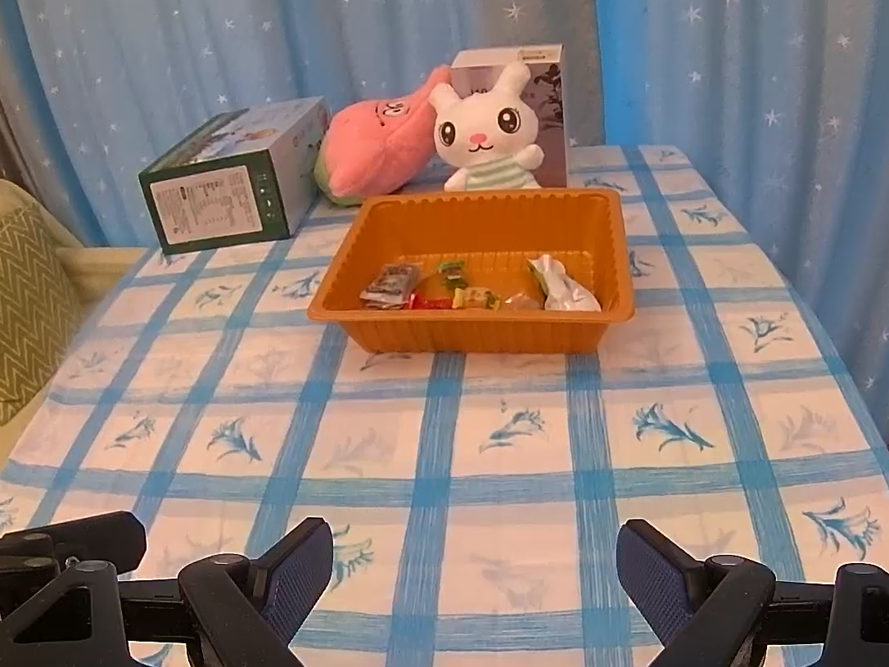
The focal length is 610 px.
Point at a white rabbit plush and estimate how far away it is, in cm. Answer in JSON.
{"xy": [489, 137], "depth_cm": 64.5}
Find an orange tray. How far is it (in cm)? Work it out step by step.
Location: (608, 244)
Edges: (327, 270), (629, 270)
Size in the image = 629 - 327 = 302 px
True size ≈ 27.3 cm
Depth = focal length × true size / size in the image = 610 × 27.3 / 302 = 55.1 cm
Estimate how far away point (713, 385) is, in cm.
48.1
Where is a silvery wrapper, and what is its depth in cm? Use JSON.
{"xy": [563, 289], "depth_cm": 54.6}
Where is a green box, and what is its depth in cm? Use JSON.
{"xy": [232, 195], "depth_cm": 71.2}
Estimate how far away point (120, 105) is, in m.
1.117
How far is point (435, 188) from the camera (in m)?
0.826
